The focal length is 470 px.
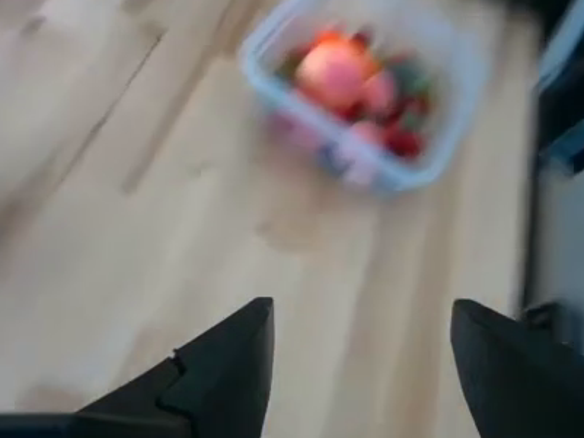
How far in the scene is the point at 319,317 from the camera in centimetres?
37.3

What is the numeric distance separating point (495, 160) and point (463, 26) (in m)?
0.194

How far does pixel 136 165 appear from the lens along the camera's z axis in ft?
1.249

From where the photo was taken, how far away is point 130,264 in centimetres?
34.8

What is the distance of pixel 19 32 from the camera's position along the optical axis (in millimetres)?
399

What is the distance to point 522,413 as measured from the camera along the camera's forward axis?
7.4 cm

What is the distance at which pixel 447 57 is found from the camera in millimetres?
542

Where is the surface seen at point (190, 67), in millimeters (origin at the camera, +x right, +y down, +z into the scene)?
(-91, -136, 434)

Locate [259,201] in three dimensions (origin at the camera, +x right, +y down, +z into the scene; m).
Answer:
(-0.026, -0.014, 0.399)

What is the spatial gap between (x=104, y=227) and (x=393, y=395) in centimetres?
25.5

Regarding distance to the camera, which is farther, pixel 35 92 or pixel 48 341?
pixel 35 92

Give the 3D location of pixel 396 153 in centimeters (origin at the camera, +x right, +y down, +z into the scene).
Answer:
(9.9, -6.1, 44.1)

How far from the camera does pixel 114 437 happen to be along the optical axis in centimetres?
4.0

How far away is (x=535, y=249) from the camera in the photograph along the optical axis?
469 mm

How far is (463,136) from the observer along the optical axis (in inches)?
19.80

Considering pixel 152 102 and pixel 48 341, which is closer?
pixel 48 341

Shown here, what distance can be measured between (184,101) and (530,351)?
0.388 metres

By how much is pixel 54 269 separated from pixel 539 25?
65.2cm

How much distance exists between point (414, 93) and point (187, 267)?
28.0cm

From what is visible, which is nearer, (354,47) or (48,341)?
(48,341)

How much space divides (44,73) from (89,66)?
35 mm
